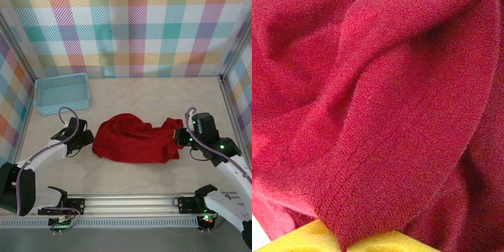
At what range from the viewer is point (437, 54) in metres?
0.11

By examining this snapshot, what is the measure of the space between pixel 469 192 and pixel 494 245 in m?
0.04

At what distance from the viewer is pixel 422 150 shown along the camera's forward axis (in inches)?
3.57

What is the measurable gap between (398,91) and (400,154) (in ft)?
0.07

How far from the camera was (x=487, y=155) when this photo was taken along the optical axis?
0.17 meters

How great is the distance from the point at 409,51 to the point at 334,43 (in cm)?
11.1

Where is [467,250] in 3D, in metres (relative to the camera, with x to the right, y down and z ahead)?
(0.056, 0.079, 0.186)

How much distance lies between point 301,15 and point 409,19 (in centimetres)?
12.6

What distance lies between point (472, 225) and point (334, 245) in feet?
0.46

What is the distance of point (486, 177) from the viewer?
17.6 cm

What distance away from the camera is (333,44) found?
0.660 ft

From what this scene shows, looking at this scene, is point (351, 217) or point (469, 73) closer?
point (351, 217)

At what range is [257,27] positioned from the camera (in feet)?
0.64

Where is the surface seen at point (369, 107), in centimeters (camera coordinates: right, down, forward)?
(-0.3, -0.6, 9.0)

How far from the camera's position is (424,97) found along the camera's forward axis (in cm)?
9.9

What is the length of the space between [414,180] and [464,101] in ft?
0.11

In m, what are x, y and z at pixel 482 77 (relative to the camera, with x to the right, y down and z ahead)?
(0.036, -0.017, 0.103)

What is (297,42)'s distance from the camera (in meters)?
0.20

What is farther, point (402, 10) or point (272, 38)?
point (272, 38)

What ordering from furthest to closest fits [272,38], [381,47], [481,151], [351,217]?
[272,38] → [481,151] → [381,47] → [351,217]

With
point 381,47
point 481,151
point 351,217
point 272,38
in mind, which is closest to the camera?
point 351,217

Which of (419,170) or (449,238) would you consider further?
(449,238)

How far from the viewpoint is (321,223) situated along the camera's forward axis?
8.2cm
